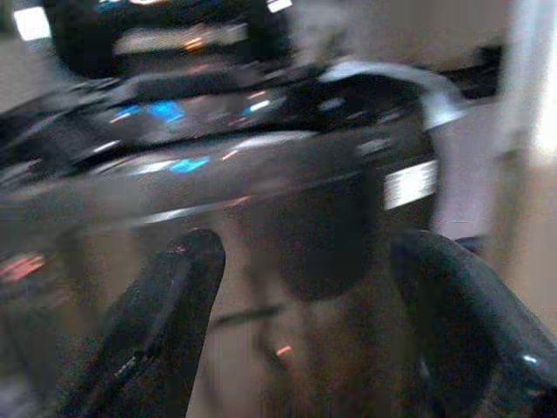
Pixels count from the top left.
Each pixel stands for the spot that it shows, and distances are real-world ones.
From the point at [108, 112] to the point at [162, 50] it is 137 mm.
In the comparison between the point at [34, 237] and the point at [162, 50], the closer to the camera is the point at [34, 237].
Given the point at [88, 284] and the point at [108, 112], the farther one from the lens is the point at [108, 112].
